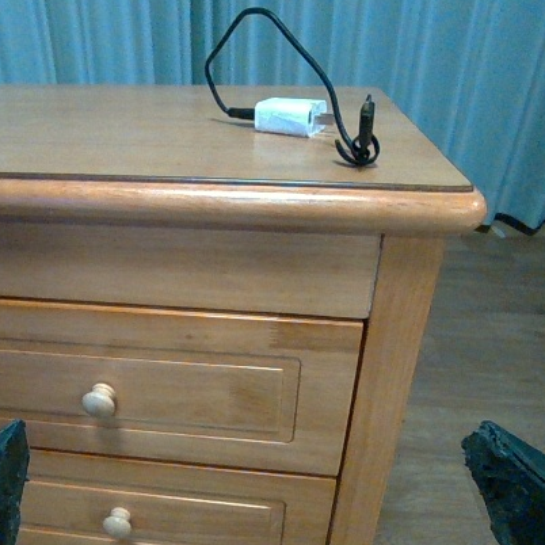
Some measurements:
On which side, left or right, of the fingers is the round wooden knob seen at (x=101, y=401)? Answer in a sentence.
Compared with the jaws, the round wooden knob seen at (x=101, y=401) is off to the left.

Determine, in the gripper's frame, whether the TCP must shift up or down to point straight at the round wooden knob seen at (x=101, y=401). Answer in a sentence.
In the gripper frame, the vertical direction toward the round wooden knob seen at (x=101, y=401) is down.

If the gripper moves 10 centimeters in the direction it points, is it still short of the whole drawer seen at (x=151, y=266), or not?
Yes.

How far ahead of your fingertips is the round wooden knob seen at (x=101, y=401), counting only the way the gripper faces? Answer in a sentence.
Projected onto the approach axis, the distance from the fingertips to the round wooden knob seen at (x=101, y=401) comes to 0.232 meters.

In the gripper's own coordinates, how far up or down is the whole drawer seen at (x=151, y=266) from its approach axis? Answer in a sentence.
For the arm to point straight at the whole drawer seen at (x=151, y=266), its up/down shift in the gripper frame is 0.080 meters down.

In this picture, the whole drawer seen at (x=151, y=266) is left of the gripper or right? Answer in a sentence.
From the hand's current position, the whole drawer seen at (x=151, y=266) is to the left.

